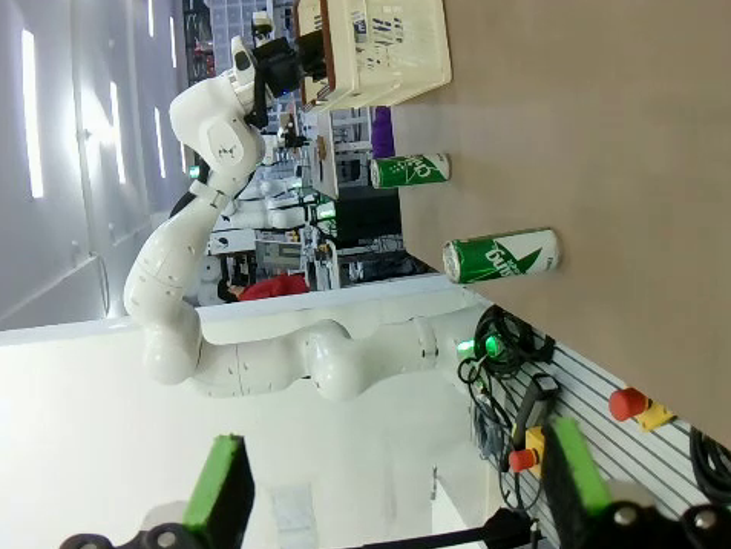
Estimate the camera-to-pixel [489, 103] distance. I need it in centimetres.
75.9 cm
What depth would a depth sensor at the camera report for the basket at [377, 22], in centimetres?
82.1 cm
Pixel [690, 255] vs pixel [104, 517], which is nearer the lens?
pixel [690, 255]
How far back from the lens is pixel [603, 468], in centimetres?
77.4 cm
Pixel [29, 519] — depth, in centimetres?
196.9 cm
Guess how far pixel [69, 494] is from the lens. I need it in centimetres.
198.0 cm
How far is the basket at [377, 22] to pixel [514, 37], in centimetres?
26.1 cm
